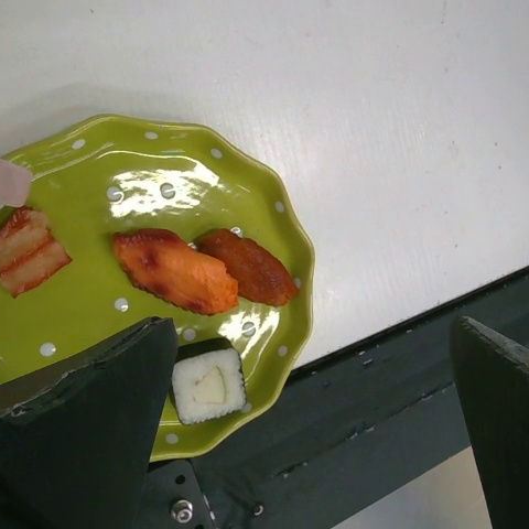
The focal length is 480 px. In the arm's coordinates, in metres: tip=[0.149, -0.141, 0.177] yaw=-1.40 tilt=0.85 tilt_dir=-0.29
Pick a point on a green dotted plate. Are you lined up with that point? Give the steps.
Green dotted plate: at (131, 173)
Spot straight below the gripper: (208, 274)
Error right in the picture ≈ -0.035 m
Error up in the picture ≈ 0.055 m
Picture right, in the arm's axes = (cos(yaw), sin(yaw)) = (cos(-1.40), sin(-1.40)) = (0.170, -0.985)
Picture up, in the arm's axes = (-sin(yaw), cos(yaw)) = (0.985, 0.170)
Move = error right · picture right + error up · picture up = -0.035 · (0.170, -0.985) + 0.055 · (0.985, 0.170) = (0.048, 0.044) m
Goal = tip + move = (0.149, -0.141) + (0.048, 0.044) = (0.197, -0.097) m
Length of the move = √(0.048² + 0.044²) = 0.065 m
Lined up (within 0.02 m)? 0.065 ≥ 0.02, so no
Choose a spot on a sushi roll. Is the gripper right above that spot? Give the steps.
Sushi roll: at (209, 396)
Spot straight below the gripper: (208, 274)
Error right in the picture ≈ 0.000 m
Error up in the picture ≈ -0.071 m
Picture right, in the arm's axes = (cos(yaw), sin(yaw)) = (cos(-1.40), sin(-1.40)) = (0.170, -0.985)
Picture up, in the arm's axes = (-sin(yaw), cos(yaw)) = (0.985, 0.170)
Move = error right · picture right + error up · picture up = 0.000 · (0.170, -0.985) + (-0.071) · (0.985, 0.170) = (-0.070, -0.012) m
Goal = tip + move = (0.149, -0.141) + (-0.070, -0.012) = (0.079, -0.153) m
Length of the move = √((-0.070)² + (-0.012)²) = 0.071 m
Lined up (within 0.02 m)? 0.071 ≥ 0.02, so no
